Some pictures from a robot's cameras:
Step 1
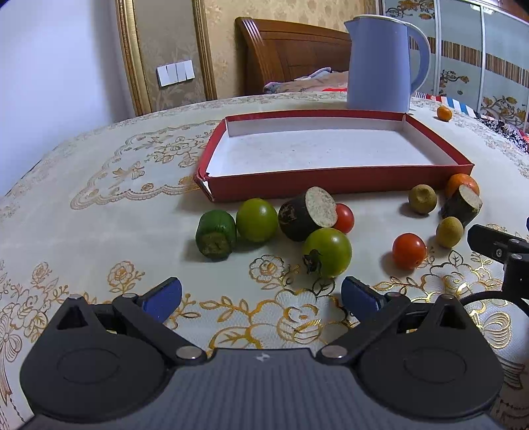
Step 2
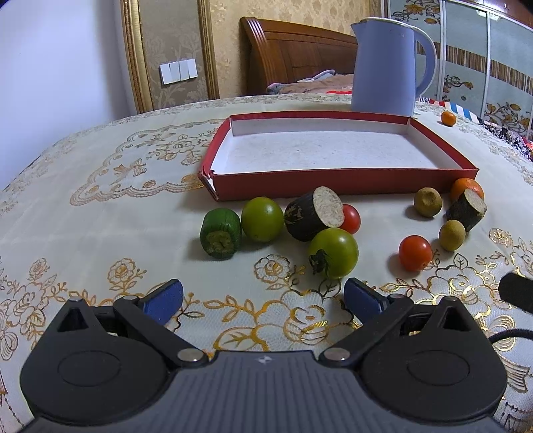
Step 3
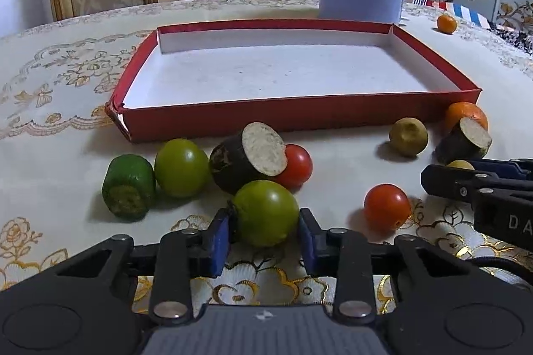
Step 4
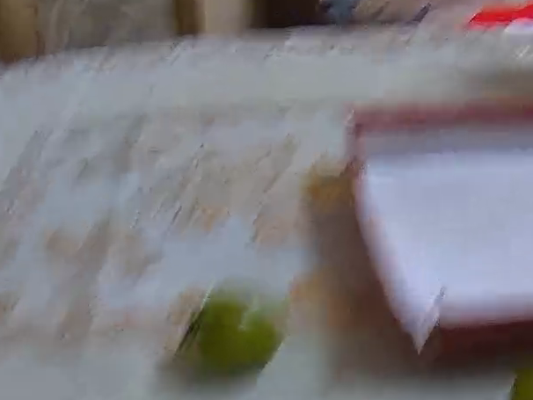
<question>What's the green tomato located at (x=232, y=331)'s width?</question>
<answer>0.034 metres</answer>
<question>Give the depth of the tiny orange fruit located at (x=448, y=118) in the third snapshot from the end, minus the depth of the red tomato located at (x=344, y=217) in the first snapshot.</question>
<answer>0.274 metres</answer>
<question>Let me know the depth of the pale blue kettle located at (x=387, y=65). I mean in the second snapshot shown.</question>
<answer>0.387 metres</answer>
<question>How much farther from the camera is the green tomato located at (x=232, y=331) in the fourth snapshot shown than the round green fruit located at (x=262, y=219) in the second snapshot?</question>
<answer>0.066 metres</answer>
